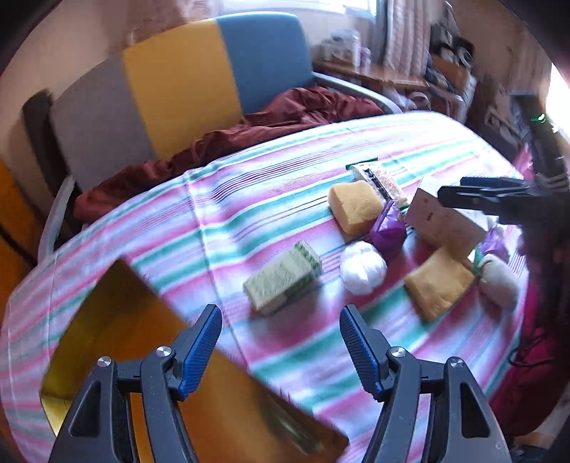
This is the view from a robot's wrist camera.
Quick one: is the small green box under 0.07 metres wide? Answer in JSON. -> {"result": true}
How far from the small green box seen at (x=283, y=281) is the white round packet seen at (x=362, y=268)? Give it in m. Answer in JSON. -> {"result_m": 0.070}
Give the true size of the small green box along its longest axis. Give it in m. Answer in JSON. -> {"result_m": 0.073}
